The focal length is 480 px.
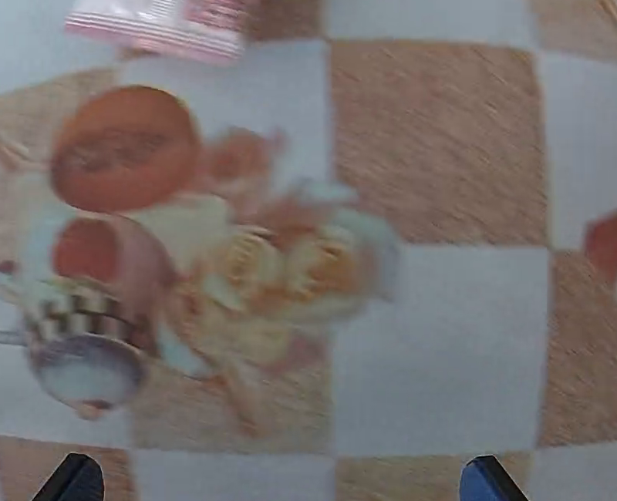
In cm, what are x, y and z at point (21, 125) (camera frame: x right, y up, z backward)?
(-8.6, 4.2, -12.3)

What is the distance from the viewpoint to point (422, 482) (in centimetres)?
11.9

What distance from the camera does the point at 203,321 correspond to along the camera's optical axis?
12.2cm

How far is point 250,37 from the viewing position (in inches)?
4.71

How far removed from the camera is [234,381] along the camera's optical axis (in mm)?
121

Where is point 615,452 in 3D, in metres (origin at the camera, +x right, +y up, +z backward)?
(0.097, -0.058, -0.115)

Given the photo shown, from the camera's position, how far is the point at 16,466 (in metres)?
0.126

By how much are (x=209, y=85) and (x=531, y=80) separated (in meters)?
0.086

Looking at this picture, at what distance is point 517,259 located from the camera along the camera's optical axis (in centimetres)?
11.7

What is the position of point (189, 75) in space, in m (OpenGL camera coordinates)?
(-0.031, 0.048, -0.121)

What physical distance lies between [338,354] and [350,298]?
0.015 metres

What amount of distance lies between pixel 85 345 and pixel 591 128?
15.6cm

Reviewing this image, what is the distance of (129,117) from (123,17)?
0.029 meters

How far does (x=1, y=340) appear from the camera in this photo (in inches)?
4.92

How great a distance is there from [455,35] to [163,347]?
11.6cm

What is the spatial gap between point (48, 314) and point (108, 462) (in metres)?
0.048

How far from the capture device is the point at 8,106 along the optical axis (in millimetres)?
123

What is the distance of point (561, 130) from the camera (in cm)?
11.5
